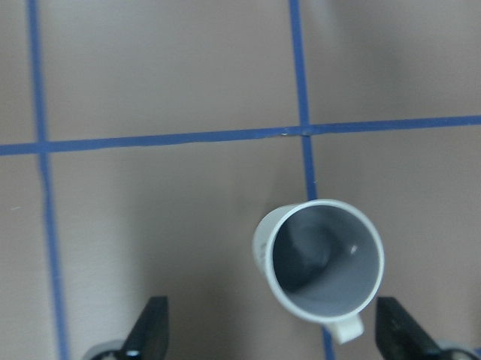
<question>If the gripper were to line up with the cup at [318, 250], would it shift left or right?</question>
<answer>right</answer>
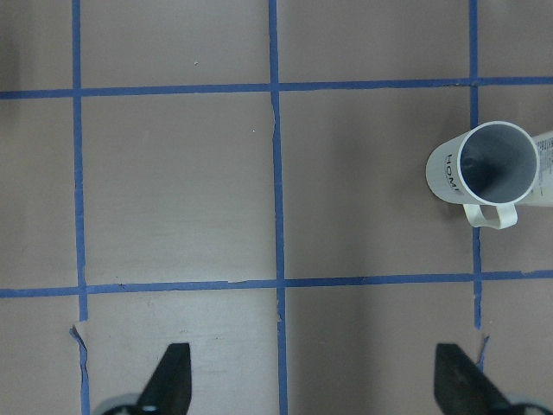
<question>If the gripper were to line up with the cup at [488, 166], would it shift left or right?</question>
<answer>right</answer>
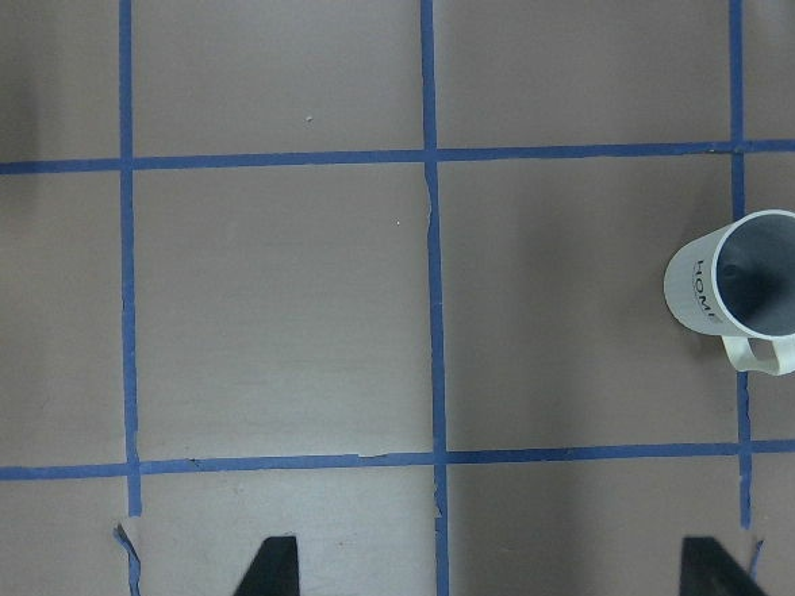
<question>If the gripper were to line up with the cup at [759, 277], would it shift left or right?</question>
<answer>right</answer>
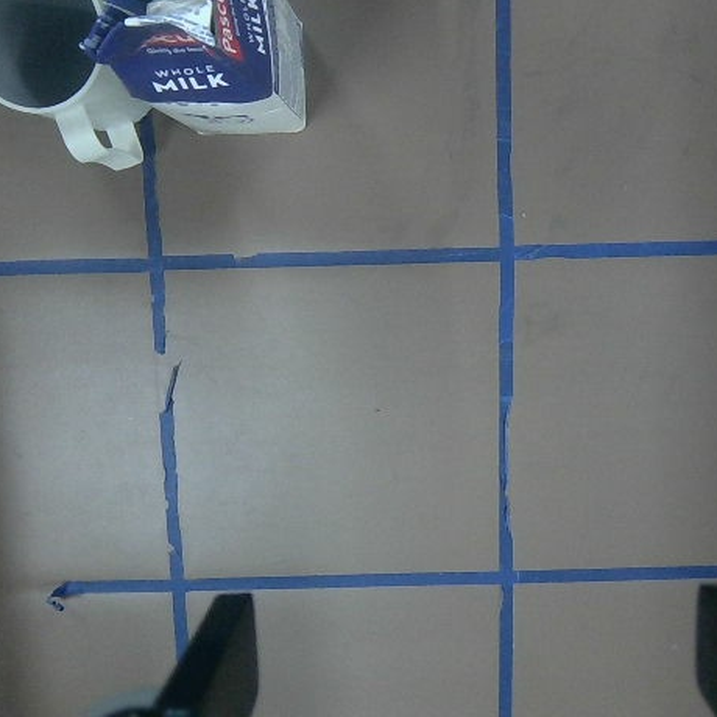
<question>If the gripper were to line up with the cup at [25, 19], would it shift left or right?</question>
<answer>left</answer>
